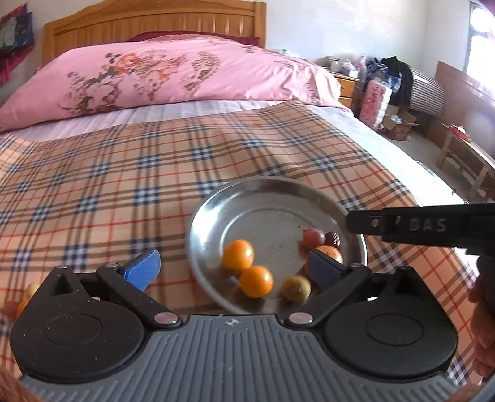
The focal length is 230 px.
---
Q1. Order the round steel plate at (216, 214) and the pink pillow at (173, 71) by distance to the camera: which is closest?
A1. The round steel plate

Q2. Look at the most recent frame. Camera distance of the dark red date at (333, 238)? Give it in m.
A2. 0.260 meters

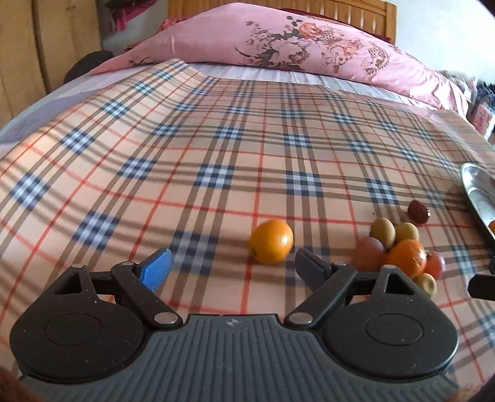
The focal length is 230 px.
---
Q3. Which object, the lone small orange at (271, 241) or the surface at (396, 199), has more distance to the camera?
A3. The surface at (396, 199)

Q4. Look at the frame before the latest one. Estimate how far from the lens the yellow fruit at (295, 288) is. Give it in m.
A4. 0.208 meters

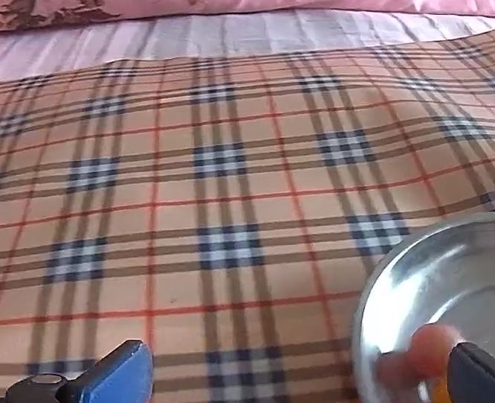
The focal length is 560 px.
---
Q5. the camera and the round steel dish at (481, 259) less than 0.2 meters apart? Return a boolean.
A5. False

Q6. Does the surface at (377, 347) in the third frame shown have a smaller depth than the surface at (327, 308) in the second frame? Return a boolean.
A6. False

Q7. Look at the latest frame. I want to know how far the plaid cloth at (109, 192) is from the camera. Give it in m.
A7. 0.402 meters

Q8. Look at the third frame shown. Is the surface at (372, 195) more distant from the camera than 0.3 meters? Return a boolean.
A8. True

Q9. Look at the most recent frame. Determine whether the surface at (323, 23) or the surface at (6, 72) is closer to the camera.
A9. The surface at (6, 72)

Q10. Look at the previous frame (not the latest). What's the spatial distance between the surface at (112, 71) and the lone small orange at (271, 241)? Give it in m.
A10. 0.975 meters

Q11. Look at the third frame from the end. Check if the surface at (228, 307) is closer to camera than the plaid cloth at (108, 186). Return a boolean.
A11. True

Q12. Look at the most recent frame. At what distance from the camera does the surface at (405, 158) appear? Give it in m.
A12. 0.412 meters

